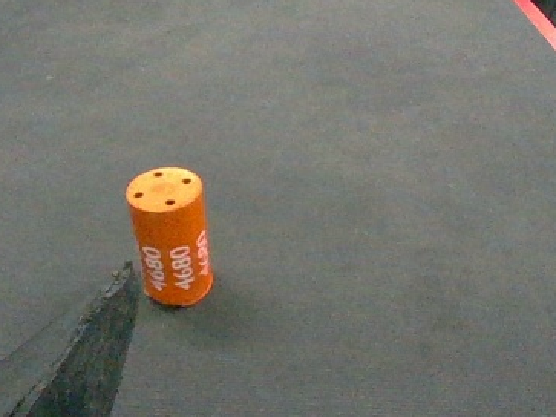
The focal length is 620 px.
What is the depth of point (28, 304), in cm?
39.1
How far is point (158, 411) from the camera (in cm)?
32.9
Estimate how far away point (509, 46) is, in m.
0.820
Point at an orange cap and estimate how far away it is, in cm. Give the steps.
Pixel: (164, 197)
Endpoints: (162, 167), (176, 306)
Apparent size = √((176 - 162)² + (306 - 167)²) = 140 px
True size ≈ 8.8 cm
Depth = focal length × true size / apparent size = 620 × 8.8 / 140 = 39.0 cm
